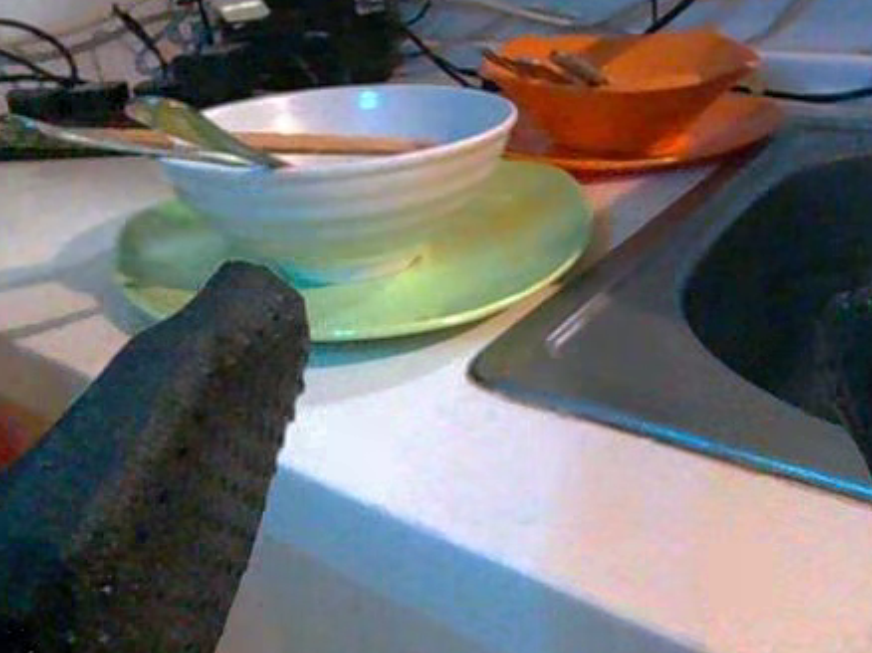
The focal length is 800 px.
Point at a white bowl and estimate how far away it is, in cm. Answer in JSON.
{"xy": [333, 217], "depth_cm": 30.2}
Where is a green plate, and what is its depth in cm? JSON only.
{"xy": [520, 235], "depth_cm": 37.1}
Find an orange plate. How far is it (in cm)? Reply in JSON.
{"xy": [737, 122], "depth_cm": 53.1}
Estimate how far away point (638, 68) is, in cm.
59.1
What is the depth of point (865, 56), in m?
0.603
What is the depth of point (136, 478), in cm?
6.0
